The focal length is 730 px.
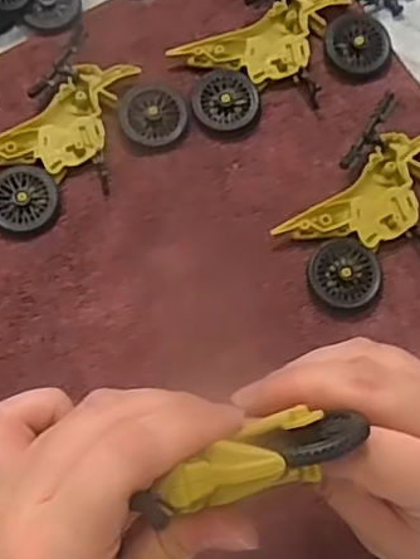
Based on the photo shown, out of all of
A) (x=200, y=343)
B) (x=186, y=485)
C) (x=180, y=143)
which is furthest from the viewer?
(x=180, y=143)

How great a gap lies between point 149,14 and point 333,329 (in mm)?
213

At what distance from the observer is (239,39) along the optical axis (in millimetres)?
428

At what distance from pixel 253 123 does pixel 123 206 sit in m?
0.087

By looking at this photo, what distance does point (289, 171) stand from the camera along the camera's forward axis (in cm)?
40.7

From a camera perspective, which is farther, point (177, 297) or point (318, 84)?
point (318, 84)

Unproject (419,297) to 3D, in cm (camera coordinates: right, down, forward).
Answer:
(10.8, 1.0, 39.0)

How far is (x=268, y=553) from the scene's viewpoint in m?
0.343

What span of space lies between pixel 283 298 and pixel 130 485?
202mm

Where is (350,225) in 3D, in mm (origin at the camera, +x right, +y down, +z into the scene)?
(73, -28, 392)

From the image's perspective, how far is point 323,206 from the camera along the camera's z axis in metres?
0.394

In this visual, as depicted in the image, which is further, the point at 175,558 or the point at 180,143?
the point at 180,143

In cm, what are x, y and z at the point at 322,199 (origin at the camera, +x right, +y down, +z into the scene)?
(5.9, -4.2, 39.9)

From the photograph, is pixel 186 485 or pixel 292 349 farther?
pixel 292 349

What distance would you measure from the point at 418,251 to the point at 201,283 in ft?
0.381

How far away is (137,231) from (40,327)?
72mm

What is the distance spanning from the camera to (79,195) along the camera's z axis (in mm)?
391

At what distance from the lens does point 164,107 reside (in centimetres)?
40.6

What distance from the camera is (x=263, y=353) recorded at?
0.368m

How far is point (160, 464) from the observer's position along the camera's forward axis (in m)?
0.195

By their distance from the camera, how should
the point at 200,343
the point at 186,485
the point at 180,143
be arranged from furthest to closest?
the point at 180,143
the point at 200,343
the point at 186,485

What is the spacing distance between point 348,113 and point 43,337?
0.211 m

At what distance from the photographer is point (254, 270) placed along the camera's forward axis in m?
0.383
